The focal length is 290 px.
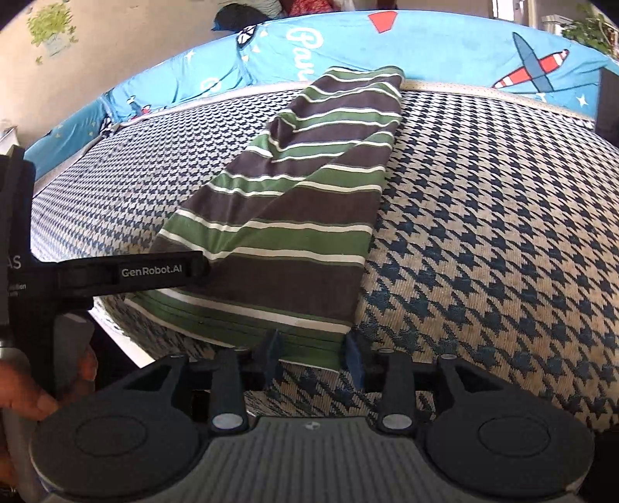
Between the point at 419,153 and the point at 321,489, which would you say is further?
the point at 419,153

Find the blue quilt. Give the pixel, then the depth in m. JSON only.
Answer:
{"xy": [445, 50], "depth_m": 0.381}

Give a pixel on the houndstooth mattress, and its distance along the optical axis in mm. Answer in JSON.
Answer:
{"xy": [484, 232], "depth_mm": 188}

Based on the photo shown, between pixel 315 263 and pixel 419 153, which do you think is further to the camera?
pixel 419 153

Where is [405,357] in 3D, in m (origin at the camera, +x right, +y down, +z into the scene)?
(0.031, 0.030, 0.090)

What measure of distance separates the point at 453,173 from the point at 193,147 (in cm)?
41.2

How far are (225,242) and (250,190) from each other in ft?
0.233

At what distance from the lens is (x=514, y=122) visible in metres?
0.298

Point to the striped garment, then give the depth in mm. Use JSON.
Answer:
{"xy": [294, 217], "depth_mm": 226}

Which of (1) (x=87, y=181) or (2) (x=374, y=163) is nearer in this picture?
(2) (x=374, y=163)

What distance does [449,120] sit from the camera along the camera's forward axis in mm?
323

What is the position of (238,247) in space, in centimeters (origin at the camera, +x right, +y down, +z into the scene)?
(-5.7, -1.7, 22.2)

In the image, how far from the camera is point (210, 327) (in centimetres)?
19.2

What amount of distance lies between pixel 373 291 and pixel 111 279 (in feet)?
0.489

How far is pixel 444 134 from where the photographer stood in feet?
0.976

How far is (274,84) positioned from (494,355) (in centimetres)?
64.5

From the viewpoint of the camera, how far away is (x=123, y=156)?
1.781 ft

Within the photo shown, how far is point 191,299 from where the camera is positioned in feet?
0.672

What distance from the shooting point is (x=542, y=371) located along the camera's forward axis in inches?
4.70

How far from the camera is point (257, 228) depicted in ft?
0.748
